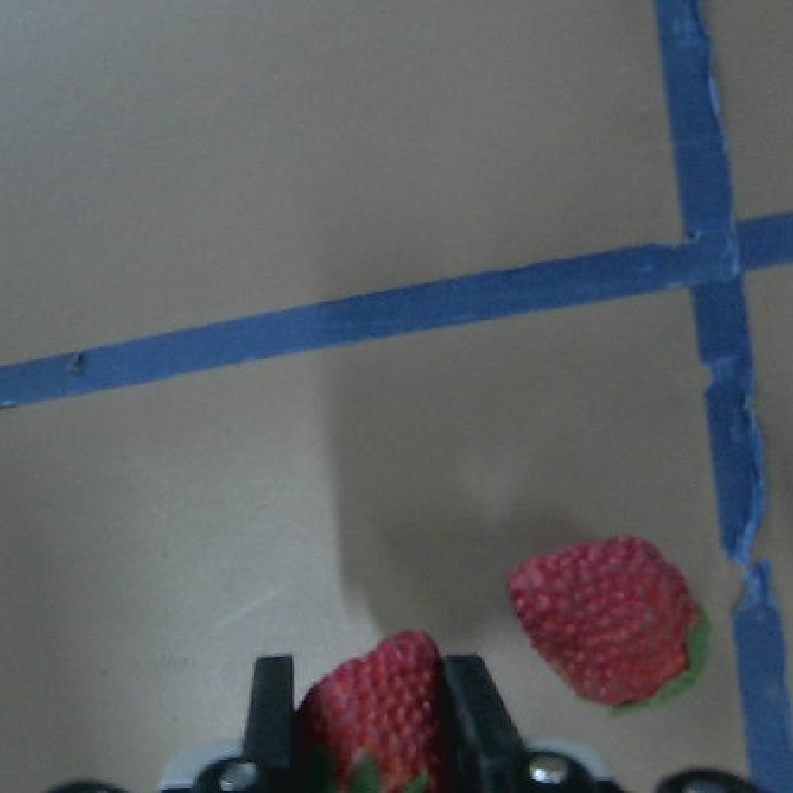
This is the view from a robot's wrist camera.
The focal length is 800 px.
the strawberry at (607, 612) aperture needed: 0.03 m
